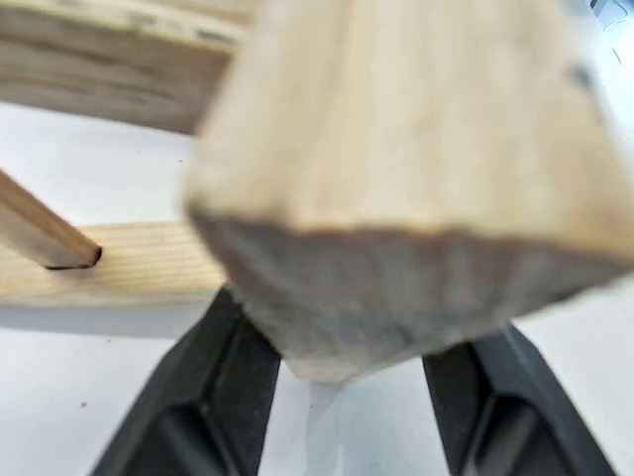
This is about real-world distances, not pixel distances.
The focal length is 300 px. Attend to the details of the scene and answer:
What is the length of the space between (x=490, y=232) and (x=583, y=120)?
0.022 meters

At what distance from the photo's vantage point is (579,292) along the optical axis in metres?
0.041

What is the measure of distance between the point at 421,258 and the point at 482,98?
0.024 metres

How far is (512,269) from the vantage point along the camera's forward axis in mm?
40

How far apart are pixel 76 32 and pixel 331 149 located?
5.6 centimetres

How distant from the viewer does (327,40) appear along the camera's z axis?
0.043 m

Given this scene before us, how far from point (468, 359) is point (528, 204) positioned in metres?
0.038

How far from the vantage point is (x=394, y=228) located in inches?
1.43

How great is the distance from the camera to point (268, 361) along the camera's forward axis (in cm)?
7.5

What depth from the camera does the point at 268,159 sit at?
39 mm

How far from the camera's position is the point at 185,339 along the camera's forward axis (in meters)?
0.063

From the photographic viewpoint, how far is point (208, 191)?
0.123ft

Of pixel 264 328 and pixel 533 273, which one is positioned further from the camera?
pixel 264 328

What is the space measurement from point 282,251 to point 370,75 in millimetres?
28

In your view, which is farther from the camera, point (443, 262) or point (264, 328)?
point (264, 328)

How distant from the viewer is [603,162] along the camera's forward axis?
0.038 m

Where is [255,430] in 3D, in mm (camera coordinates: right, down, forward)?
(-17, 41, 69)

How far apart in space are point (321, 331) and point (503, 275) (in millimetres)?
39

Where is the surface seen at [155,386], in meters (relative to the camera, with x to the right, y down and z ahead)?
(-0.034, 0.026, 0.058)

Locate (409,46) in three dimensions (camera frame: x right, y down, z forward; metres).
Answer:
(0.012, -0.030, 0.044)
